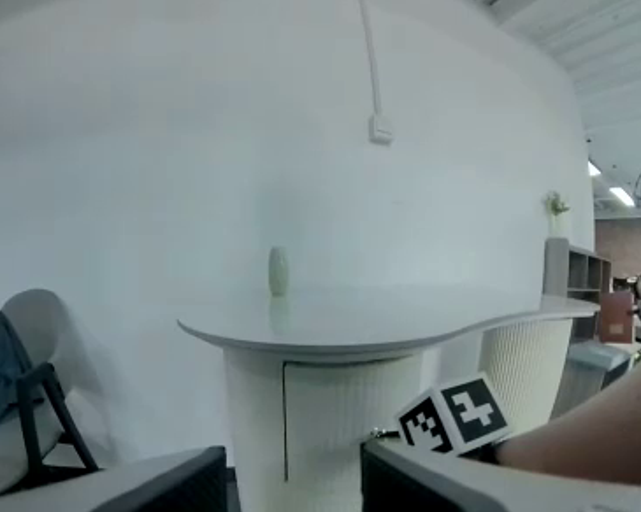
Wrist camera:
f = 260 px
**Are the camera and point (383, 109) separated by more than 70 inches? Write 1 for yes and 0 for no.**
0

**Who's farther from the camera here, point (178, 93) or point (401, 195)? Reply in plain English.**
Point (401, 195).

**Find the distance between point (353, 355) and the camera. Report lengths in inches. Reply in plain English.**
Around 10.0 inches.

**Compare the depth of point (334, 221) and point (487, 114); which is closer to the camera? Reply in plain English.**
Looks like point (334, 221).

**Find the distance between point (339, 272) and the camera. Report lengths in inches. Reply in plain English.**
35.8 inches.

